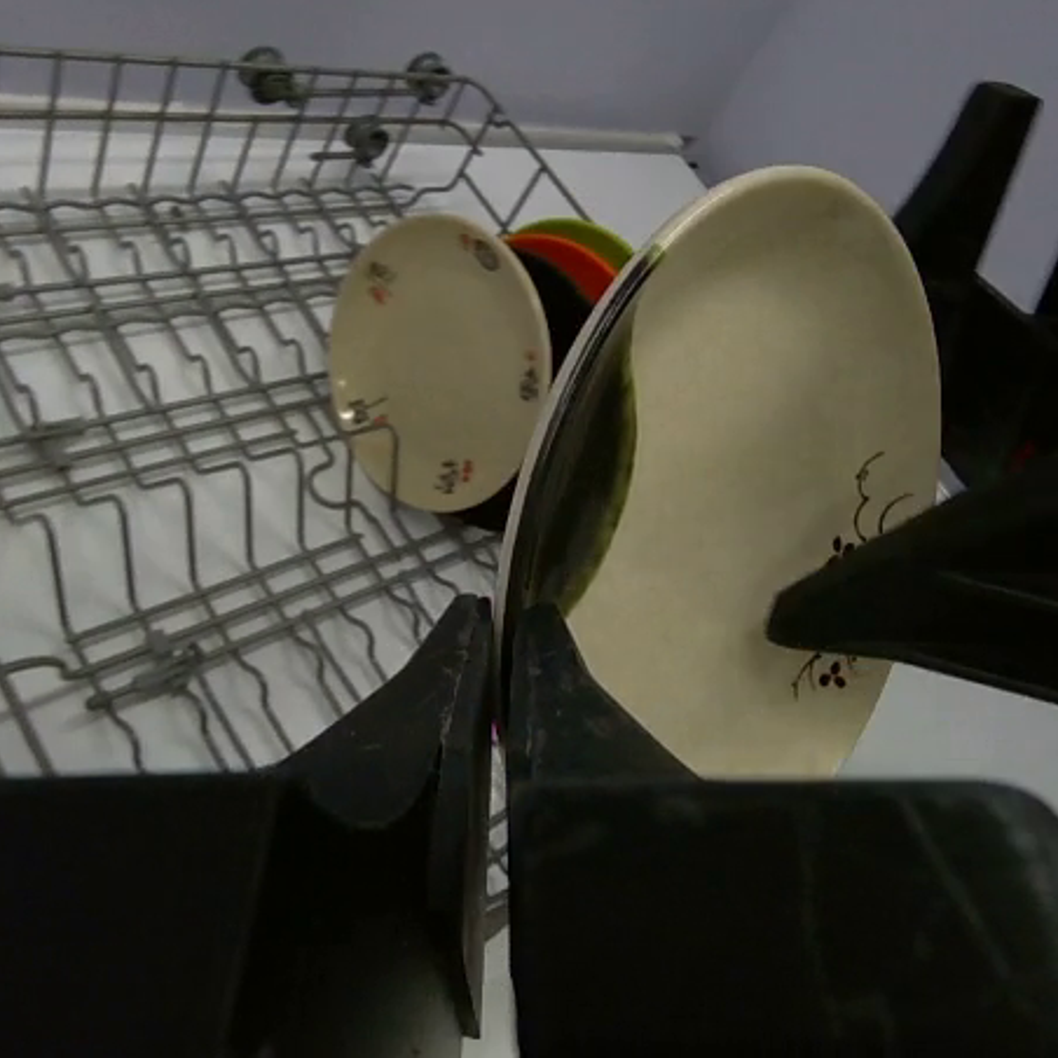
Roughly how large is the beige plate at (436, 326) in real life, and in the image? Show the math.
Actual size ≈ 14.9 cm
Edge pixels: (440, 214), (440, 511)
Apparent size = 511 - 214 = 297 px
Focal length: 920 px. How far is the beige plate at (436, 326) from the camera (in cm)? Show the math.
Depth = focal length × actual size / apparent size = 920 × 14.9 / 297 = 46.2 cm
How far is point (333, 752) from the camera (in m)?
0.083
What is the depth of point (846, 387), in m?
0.209
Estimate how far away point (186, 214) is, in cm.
53.9
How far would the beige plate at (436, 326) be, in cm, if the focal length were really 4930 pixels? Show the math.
Depth = focal length × actual size / apparent size = 4930 × 14.9 / 297 = 247.3 cm
